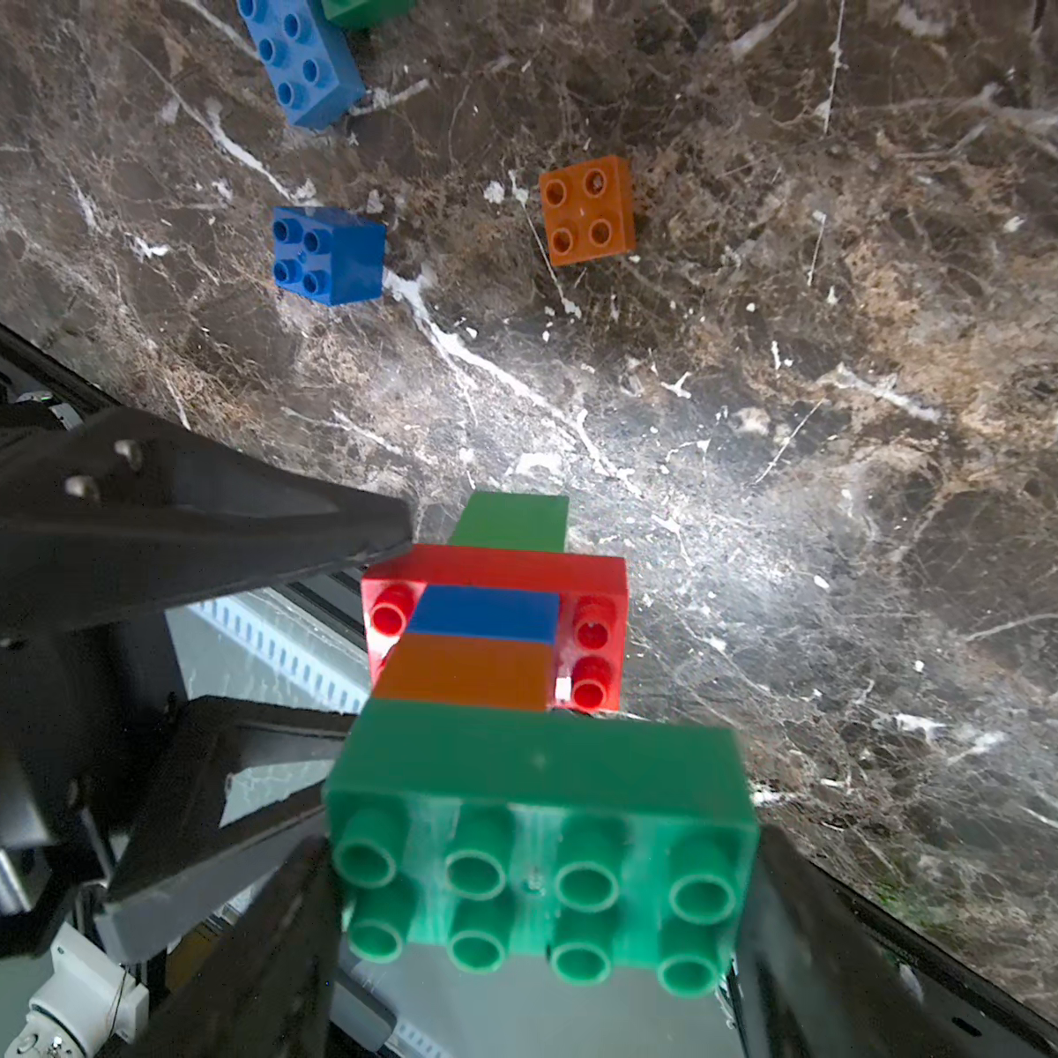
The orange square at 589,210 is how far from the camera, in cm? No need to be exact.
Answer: 23 cm
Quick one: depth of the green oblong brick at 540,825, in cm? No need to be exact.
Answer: 9 cm
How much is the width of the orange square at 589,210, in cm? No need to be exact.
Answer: 4 cm
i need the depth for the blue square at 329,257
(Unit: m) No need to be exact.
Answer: 0.26 m
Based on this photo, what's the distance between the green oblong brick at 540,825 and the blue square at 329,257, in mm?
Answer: 247 mm
